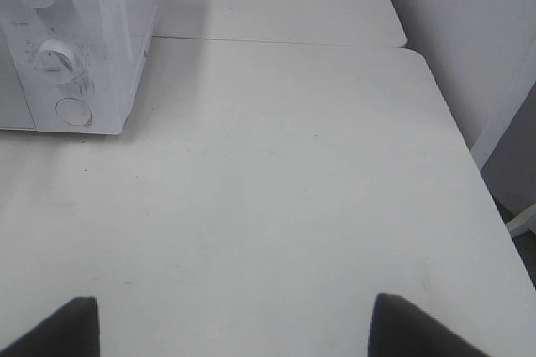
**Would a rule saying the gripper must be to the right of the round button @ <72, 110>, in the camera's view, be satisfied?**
yes

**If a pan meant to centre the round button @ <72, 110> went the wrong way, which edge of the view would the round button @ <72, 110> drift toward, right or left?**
left

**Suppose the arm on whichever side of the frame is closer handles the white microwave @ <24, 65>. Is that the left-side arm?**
yes

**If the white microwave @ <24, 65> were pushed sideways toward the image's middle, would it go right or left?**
right

